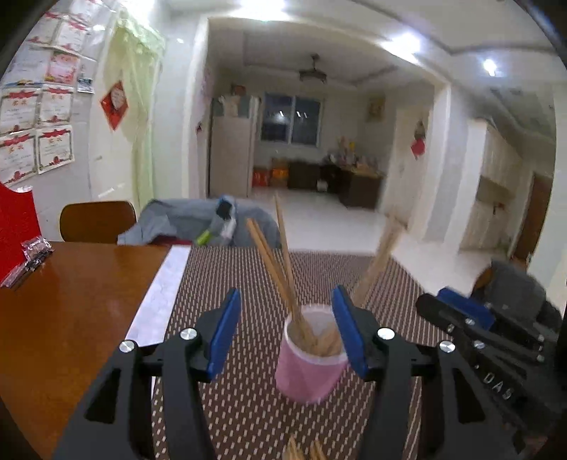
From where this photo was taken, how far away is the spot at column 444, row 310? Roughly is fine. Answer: ~116mm.
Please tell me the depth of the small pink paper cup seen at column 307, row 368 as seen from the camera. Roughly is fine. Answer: ~182mm.
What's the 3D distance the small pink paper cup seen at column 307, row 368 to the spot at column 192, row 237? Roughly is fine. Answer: ~577mm.
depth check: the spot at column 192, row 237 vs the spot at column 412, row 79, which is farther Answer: The spot at column 412, row 79.
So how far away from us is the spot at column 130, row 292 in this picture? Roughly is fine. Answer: ~357mm.
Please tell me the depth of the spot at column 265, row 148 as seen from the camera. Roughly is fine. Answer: ~4732mm.
